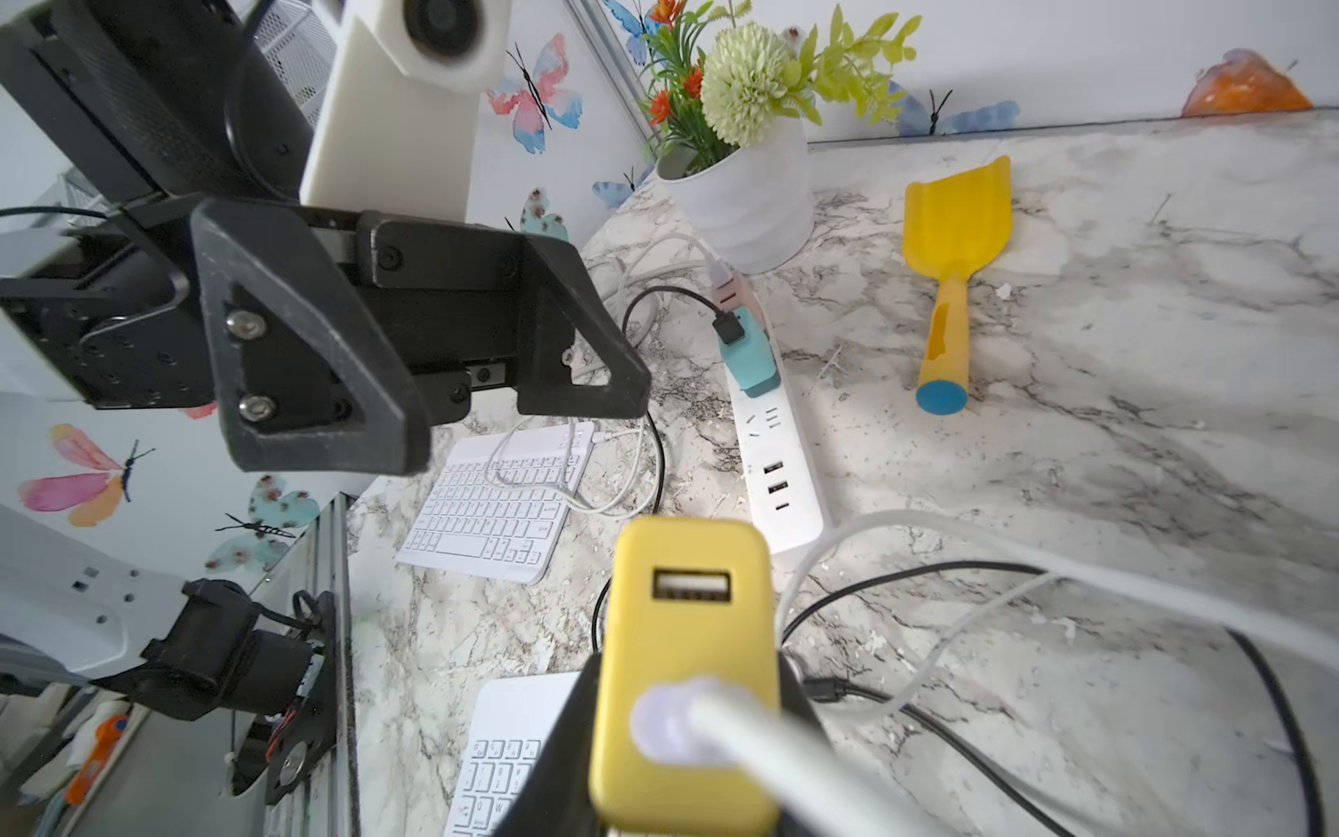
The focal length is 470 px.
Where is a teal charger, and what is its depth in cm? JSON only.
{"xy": [750, 361], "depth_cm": 31.0}
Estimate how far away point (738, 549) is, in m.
0.073
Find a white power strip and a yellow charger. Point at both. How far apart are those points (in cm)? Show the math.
White power strip: pixel (788, 507), depth: about 27.5 cm
Yellow charger: pixel (718, 585), depth: about 7.2 cm
Difference in the image plane: about 6.6 cm
Depth difference = 27.5 - 7.2 = 20.3 cm
Distance = sqrt(difference in the image plane^2 + depth difference^2) = sqrt(6.6^2 + 20.3^2) = 21.3 cm
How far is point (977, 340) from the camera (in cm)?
29.5
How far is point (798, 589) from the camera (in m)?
0.266
